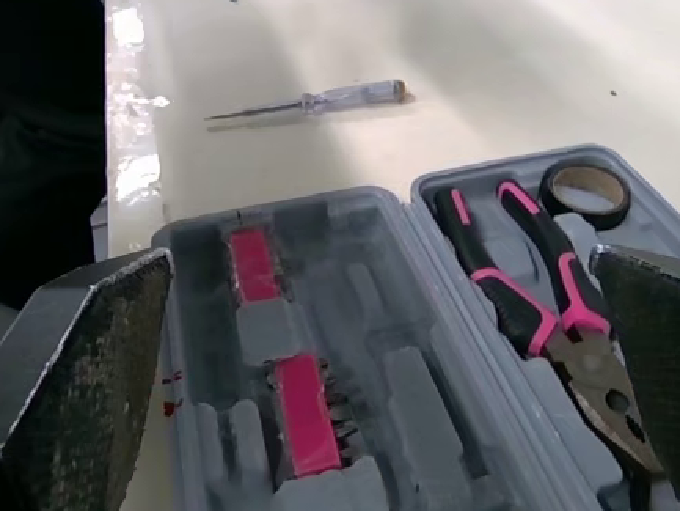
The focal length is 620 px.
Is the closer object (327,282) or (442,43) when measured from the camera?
(327,282)

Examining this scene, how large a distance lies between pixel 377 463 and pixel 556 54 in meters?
0.33

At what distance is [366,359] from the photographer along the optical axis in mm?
247

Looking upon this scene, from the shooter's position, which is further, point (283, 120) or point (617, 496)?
point (283, 120)

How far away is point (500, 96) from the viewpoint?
390 millimetres

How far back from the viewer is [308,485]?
20.7 cm

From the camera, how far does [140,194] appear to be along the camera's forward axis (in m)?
0.34

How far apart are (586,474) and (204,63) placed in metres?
0.36

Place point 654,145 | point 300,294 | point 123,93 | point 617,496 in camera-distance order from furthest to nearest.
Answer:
1. point 123,93
2. point 654,145
3. point 300,294
4. point 617,496

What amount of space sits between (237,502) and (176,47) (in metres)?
0.36

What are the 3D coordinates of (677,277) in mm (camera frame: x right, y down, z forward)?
(44, 3, 80)

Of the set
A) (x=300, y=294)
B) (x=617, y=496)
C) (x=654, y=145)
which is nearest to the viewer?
(x=617, y=496)

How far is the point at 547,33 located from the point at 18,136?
0.67 m

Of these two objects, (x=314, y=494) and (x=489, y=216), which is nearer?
(x=314, y=494)

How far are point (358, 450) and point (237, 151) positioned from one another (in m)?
0.20

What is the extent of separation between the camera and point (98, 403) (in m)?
0.07

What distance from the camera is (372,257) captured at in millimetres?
284

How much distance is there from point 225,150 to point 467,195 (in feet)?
0.48

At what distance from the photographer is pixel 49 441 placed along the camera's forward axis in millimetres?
60

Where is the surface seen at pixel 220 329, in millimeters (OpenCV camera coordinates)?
(-50, 30, 256)

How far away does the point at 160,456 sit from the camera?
0.23m

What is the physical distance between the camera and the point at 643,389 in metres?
0.09

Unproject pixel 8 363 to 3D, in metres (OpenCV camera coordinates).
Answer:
(-0.034, 0.011, 0.062)
